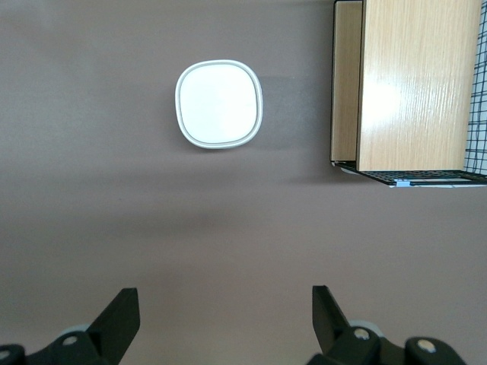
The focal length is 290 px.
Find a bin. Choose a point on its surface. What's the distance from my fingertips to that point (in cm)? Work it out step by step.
Where the fingertips would meet: pixel (228, 283), depth ≈ 15.5 cm
Bin: pixel (220, 103), depth ≈ 44.2 cm
Ahead = object depth - fingertip depth = 44.2 - 15.5 = 28.7 cm
Right of the fingertips ≈ -3.0 cm
Down from the fingertips ≈ -17.3 cm
Distance = √(ahead² + right² + down²) = √(28.7² + (-3.0)² + (-17.3)²) = 33.6 cm
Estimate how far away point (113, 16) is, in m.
0.550
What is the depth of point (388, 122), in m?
0.417
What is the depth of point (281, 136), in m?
0.584
